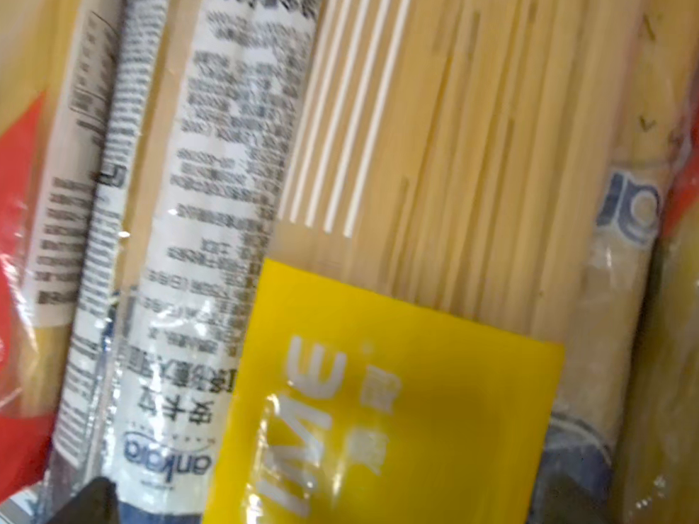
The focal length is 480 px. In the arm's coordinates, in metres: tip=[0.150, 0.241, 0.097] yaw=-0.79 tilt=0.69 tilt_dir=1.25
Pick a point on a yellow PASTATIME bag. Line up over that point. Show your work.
Yellow PASTATIME bag: at (395, 396)
Where the gripper would land: (354, 468)
Error right in the image ≈ 0.010 m
Error up in the image ≈ 0.016 m
Image right, in the arm's axes = (cos(yaw), sin(yaw)) = (cos(-0.79), sin(-0.79)) = (0.704, -0.710)
Image up, in the arm's axes = (-sin(yaw), cos(yaw)) = (0.710, 0.704)
Move = error right · image right + error up · image up = 0.010 · (0.704, -0.710) + 0.016 · (0.710, 0.704) = (0.018, 0.004) m
Target = tip + move = (0.150, 0.241) + (0.018, 0.004) = (0.168, 0.245) m
Distance to move = √(0.018² + 0.004²) = 0.018 m
Already lined up (within 0.02 m)? 0.018 < 0.02, so yes
